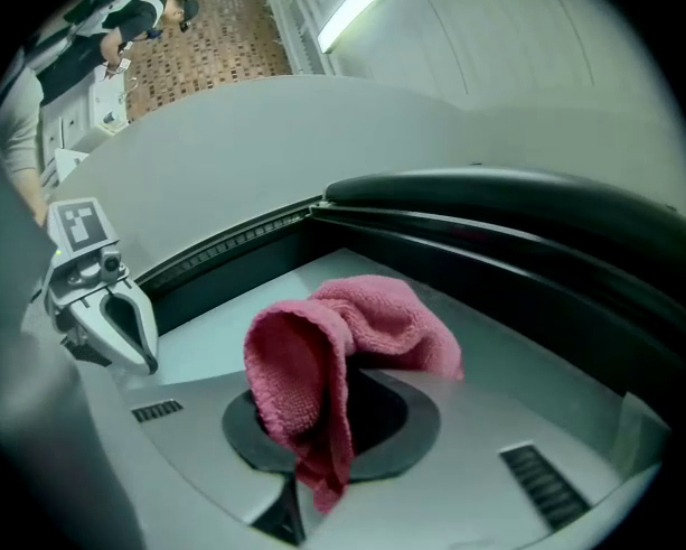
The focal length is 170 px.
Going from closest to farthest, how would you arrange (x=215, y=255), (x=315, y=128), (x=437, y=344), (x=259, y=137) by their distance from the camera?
1. (x=437, y=344)
2. (x=215, y=255)
3. (x=259, y=137)
4. (x=315, y=128)

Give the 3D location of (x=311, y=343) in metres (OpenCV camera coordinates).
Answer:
(-0.015, 0.032, 0.075)

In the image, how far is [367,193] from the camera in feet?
0.602

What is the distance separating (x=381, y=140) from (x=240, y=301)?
483 mm

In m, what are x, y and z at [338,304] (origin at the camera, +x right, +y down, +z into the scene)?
(-0.002, 0.015, 0.087)

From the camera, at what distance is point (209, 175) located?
22.2cm

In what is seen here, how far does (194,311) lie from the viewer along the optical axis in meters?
0.211

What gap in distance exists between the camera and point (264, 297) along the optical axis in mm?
226

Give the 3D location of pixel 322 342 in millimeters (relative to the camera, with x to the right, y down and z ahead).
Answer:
(-9, 31, 75)

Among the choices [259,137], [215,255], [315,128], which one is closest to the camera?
[215,255]

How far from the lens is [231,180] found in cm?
24.5

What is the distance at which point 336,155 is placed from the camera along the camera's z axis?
325 mm

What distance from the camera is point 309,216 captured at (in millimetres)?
244

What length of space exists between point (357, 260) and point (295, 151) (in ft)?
0.821

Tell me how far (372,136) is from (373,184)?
30.1 centimetres

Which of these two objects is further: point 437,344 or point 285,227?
point 285,227

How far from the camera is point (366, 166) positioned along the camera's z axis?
0.372 metres

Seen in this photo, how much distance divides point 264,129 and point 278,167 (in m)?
0.079

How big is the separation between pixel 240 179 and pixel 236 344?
27.4 centimetres

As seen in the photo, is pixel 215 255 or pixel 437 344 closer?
pixel 437 344

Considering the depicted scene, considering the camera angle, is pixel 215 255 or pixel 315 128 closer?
pixel 215 255

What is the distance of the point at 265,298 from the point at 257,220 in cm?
14.6

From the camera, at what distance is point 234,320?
0.195 m
